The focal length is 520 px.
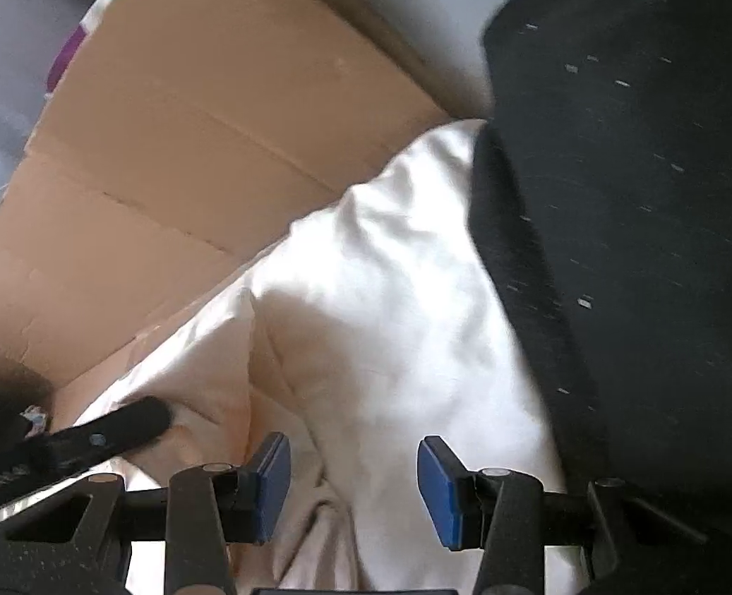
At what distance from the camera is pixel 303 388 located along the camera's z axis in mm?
263

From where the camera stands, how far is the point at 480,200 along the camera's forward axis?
21.9 centimetres

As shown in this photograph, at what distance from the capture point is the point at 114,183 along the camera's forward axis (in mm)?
367

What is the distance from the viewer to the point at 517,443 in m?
0.163

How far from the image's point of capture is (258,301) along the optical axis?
1.110 ft

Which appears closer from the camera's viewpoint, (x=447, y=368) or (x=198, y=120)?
(x=447, y=368)

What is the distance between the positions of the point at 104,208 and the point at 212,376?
0.251 meters

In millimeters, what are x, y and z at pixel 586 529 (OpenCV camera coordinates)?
(38, 39, 77)

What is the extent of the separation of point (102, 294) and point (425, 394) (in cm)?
44.2

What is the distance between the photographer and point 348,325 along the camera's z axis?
26.0 centimetres

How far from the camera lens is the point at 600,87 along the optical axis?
176mm

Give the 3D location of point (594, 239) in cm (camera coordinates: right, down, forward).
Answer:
(7.4, -1.9, 15.7)

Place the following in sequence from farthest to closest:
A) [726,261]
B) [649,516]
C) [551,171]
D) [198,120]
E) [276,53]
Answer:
[198,120] → [276,53] → [551,171] → [726,261] → [649,516]

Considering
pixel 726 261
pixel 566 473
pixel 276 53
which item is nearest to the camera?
pixel 726 261

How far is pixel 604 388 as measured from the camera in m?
0.140

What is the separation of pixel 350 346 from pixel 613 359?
0.456 ft

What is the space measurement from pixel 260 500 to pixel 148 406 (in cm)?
13.3

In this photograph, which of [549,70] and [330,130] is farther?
[330,130]

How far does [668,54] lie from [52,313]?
657 mm

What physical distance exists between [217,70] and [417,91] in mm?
125

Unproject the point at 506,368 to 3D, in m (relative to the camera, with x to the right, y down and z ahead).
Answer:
(0.051, 0.025, 0.182)

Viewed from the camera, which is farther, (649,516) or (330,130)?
(330,130)

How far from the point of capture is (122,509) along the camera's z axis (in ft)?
0.254
